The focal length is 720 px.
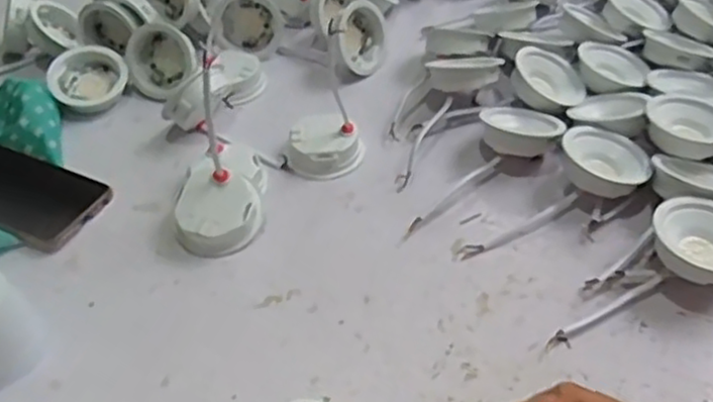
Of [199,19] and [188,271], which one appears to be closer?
[188,271]

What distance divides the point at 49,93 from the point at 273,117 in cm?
20.9

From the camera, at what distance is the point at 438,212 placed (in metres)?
0.575

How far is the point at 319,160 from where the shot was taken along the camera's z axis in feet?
2.000

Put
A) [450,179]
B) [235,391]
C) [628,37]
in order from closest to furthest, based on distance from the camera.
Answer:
[235,391] < [450,179] < [628,37]

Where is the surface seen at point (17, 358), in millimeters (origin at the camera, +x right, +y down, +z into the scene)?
(-223, 103, 489)

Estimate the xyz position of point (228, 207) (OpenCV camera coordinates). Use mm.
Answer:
(-98, 5, 557)

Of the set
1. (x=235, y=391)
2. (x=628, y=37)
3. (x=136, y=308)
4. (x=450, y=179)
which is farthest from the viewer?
(x=628, y=37)

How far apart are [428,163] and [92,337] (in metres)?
0.297

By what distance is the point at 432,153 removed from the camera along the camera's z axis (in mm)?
628

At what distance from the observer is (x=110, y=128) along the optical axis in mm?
684

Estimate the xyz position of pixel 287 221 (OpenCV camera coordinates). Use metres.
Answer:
(-0.055, 0.016, 0.581)

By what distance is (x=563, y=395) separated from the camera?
352 millimetres

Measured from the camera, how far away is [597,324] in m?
0.493

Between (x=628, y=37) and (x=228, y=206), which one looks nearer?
(x=228, y=206)

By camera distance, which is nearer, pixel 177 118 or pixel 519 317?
pixel 519 317

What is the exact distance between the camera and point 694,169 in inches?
22.31

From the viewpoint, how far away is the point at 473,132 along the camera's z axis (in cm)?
63.5

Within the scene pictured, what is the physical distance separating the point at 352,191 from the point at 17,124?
0.310 meters

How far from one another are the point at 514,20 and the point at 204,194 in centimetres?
37.4

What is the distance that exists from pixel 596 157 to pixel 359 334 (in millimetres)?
248

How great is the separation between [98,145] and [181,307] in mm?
215

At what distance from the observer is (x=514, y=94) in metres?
0.651
